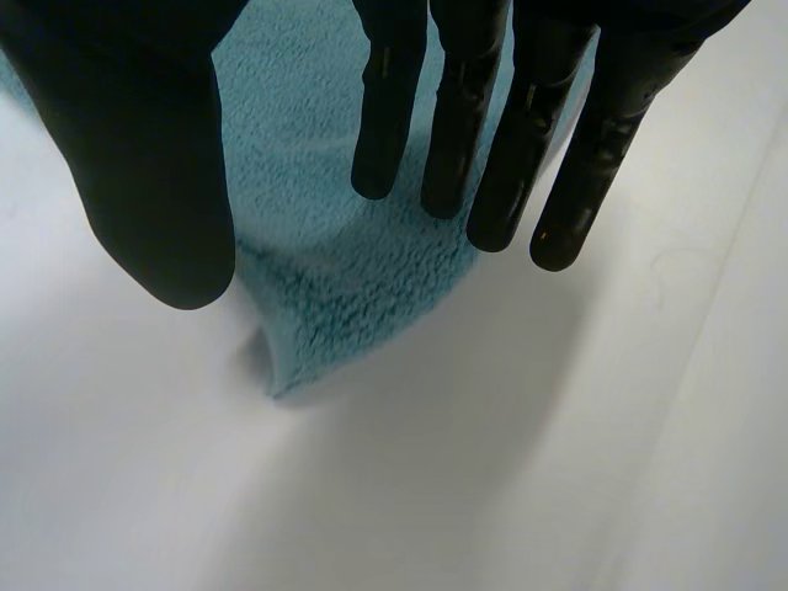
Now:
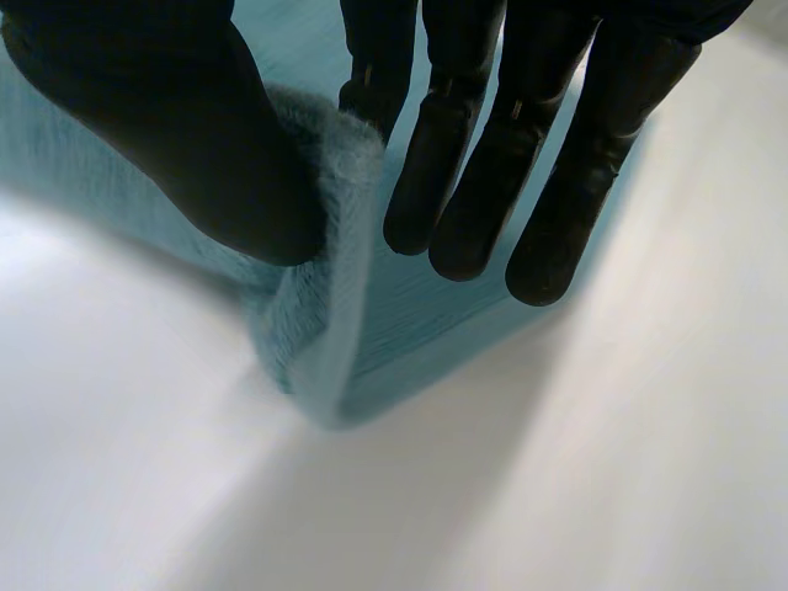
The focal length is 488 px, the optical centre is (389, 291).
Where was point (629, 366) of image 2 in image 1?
[748, 284]
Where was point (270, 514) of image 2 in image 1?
[435, 423]
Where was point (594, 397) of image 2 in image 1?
[716, 314]
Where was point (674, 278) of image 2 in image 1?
[786, 198]
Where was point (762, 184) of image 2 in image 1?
out of view
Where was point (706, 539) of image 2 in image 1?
out of view
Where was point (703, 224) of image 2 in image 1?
out of view
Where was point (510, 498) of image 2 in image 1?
[647, 406]
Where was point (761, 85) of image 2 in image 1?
out of view
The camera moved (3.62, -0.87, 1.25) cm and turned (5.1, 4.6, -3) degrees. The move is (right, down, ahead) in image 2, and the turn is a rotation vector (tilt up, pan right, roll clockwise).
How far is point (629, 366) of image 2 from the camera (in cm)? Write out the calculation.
In image 1: (748, 284)
Lens distortion: small
Without the rotation = (748, 284) rotated by (-5.1, -4.6, 3) degrees = (691, 344)
Disparity in x = 691 - 629 = 62 px
Pixels from centre = 691 - 389 = 302 px
Depth = (focal length · move right - pixels from centre · move ahead) / disparity = (488 · 3.62 - 302 · 1.25) / 62 = (1766.56 - 377.5) / 62 = 1389.06 / 62 = 22.4 cm
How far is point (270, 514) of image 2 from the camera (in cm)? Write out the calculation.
In image 1: (435, 423)
Lens distortion: small
Without the rotation = (435, 423) rotated by (-5.1, -4.6, 3) degrees = (388, 472)
Disparity in x = 388 - 270 = 118 px
Pixels from centre = 388 - 389 = -1 px
Depth = (focal length · move right - pixels from centre · move ahead) / disparity = (488 · 3.62 - (-1) · 1.25) / 118 = (1766.56 - (-1.25)) / 118 = 1767.81 / 118 = 15.0 cm
